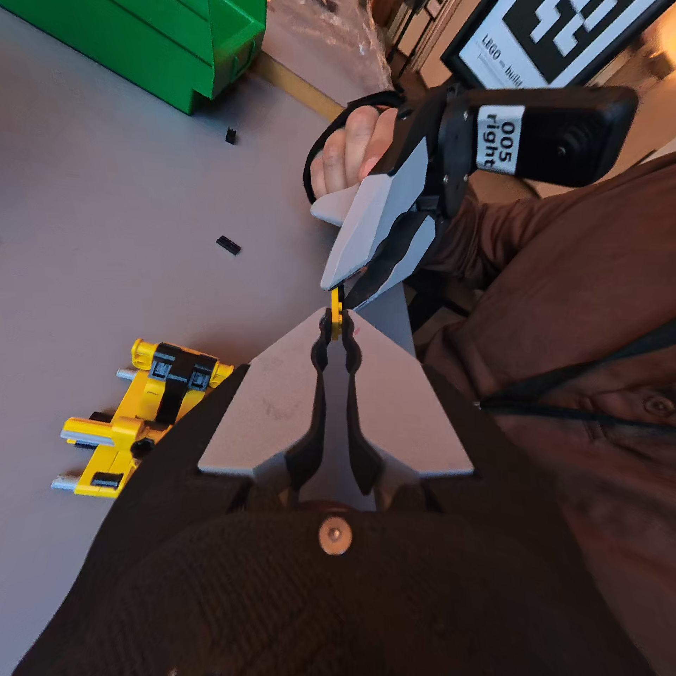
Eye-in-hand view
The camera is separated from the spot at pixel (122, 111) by 0.23 m.
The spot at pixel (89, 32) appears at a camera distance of 0.23 m.
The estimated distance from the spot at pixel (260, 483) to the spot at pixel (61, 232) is 0.19 m.
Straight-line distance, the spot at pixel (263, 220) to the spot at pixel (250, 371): 0.20 m.
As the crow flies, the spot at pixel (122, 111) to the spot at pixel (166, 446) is 0.30 m.
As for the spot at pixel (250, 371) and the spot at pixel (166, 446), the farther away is the spot at pixel (250, 371).
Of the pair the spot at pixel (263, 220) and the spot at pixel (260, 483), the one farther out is the spot at pixel (263, 220).
